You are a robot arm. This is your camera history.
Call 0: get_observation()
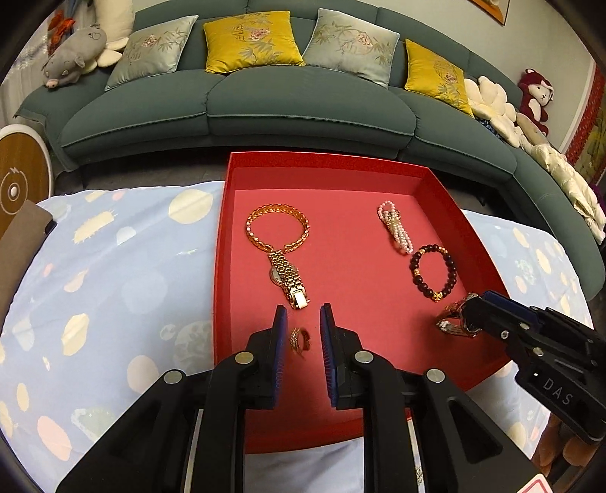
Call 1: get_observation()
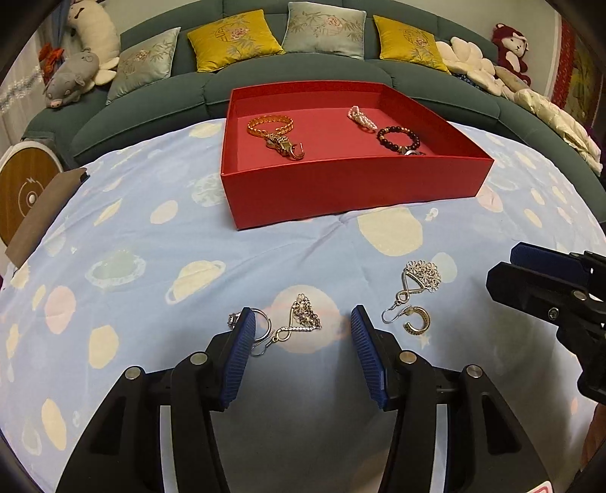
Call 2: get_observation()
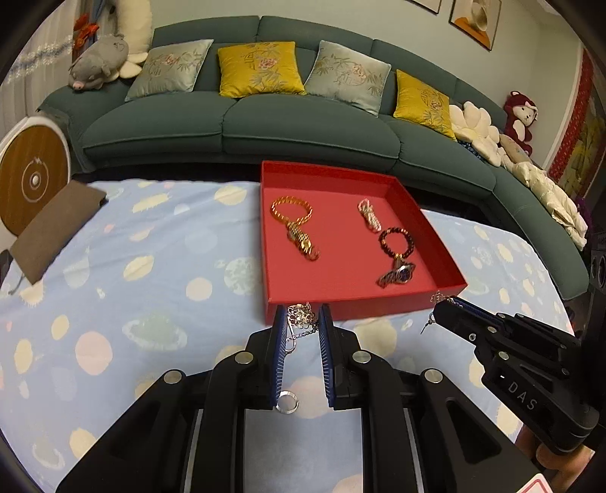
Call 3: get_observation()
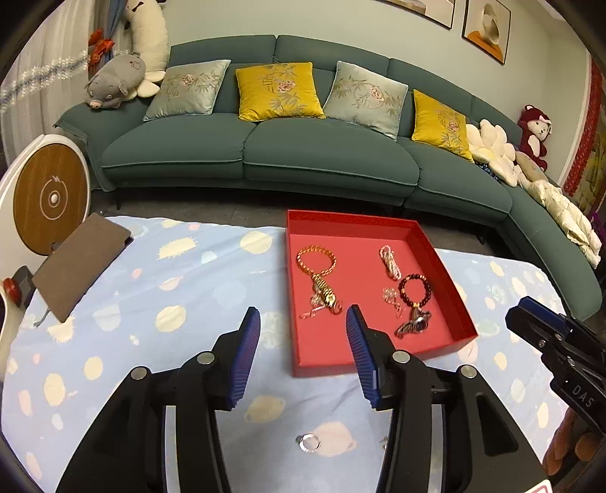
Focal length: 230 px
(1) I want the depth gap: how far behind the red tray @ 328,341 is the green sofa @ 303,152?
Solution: Approx. 20.7 inches.
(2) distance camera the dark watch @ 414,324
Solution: Approx. 11.1 inches.
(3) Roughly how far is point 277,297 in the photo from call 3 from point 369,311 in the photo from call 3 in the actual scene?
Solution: Approx. 4.9 inches.
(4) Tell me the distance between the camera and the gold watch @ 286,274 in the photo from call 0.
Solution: Approx. 7.3 inches.
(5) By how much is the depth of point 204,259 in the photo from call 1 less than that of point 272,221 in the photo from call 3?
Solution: 34.9 inches.
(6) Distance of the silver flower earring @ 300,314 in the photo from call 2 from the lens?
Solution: Approx. 5.1 inches.
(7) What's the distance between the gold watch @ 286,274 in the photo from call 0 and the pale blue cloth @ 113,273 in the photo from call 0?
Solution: Approx. 6.4 inches.
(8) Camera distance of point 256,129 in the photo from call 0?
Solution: Approx. 25.3 inches.
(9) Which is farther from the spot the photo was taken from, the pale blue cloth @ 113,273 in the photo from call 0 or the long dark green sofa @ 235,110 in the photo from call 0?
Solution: The long dark green sofa.
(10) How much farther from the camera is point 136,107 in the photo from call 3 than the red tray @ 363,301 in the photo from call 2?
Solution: 24.7 inches.
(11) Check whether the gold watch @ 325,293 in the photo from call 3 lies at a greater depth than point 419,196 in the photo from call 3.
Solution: No.
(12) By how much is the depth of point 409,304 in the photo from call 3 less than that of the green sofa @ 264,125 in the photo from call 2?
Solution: 16.7 inches.
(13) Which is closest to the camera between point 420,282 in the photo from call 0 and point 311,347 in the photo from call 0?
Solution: Point 311,347 in the photo from call 0.
